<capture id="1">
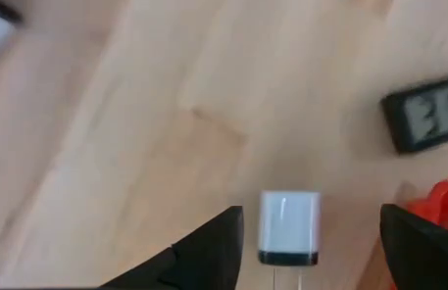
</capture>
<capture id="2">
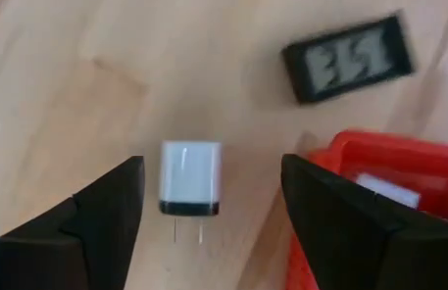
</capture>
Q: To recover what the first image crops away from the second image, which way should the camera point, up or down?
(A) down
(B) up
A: (A) down
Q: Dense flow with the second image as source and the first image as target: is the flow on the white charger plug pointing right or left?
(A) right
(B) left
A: (A) right
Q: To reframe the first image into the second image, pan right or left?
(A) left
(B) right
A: (B) right
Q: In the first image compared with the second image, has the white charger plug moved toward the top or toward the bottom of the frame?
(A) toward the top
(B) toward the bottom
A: (B) toward the bottom
